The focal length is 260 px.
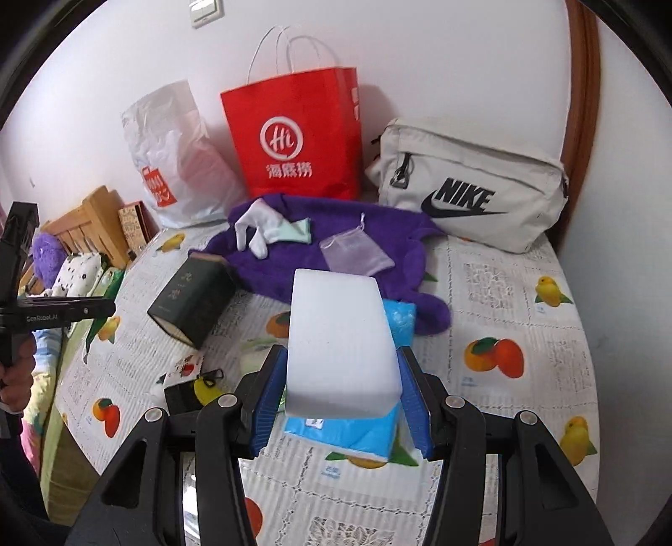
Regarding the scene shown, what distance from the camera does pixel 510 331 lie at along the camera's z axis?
0.280m

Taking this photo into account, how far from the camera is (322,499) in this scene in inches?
7.11

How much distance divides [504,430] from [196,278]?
0.355 metres

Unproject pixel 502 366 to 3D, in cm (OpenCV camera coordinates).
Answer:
(18.9, 9.5, 25.1)

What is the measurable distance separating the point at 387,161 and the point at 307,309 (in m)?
0.383

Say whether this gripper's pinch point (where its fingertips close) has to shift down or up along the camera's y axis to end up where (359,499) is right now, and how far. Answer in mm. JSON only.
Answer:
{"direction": "down", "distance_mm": 161}

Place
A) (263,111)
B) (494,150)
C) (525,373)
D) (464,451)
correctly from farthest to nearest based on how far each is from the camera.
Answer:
(263,111) → (494,150) → (525,373) → (464,451)

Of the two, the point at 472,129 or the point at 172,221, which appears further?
the point at 172,221

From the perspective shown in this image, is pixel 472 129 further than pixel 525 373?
Yes

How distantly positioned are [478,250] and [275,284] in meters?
0.325

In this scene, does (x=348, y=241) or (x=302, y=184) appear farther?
(x=302, y=184)

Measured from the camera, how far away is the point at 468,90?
35.8 cm

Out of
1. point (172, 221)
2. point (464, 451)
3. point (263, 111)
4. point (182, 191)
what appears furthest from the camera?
point (172, 221)

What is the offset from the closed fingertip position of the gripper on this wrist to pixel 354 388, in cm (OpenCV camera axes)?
(0.5, 0.7, -2.6)

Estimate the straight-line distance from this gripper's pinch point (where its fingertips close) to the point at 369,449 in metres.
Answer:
0.101

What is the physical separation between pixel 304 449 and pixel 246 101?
0.525 metres

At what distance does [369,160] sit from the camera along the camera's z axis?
1.642ft

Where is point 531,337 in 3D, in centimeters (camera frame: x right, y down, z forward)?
(25.1, 6.8, 26.9)

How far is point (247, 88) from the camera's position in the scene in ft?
1.090

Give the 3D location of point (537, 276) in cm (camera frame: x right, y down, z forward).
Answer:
(32.5, -1.5, 33.9)

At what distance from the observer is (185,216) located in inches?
18.71

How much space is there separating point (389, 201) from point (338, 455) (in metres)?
0.392

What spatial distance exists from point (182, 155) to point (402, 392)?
521 millimetres

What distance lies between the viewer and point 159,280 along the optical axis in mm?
415

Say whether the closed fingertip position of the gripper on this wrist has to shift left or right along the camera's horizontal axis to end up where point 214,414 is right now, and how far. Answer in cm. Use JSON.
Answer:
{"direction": "left", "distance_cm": 4.0}

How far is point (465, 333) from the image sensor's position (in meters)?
0.288

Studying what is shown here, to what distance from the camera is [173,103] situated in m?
0.310
